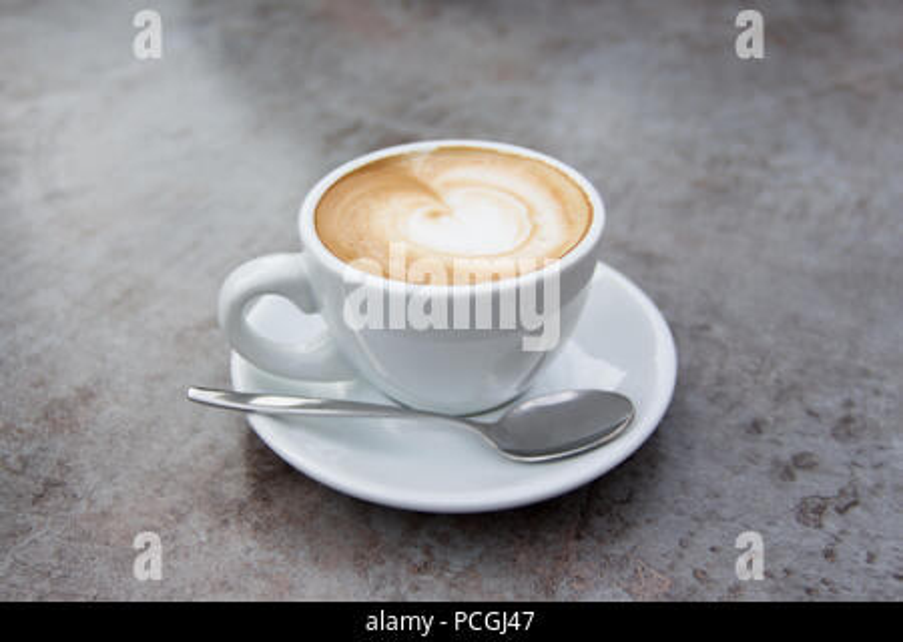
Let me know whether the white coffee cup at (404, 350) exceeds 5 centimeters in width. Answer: yes
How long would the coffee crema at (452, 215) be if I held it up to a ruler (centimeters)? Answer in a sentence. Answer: The object referred to as the coffee crema at (452, 215) is roughly 8.9 centimeters long.
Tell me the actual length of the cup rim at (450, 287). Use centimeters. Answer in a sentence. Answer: End to end, the cup rim at (450, 287) spans about 9.4 centimeters.
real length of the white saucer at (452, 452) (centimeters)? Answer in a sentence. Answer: The overall length of the white saucer at (452, 452) works out to 12.4 centimeters.
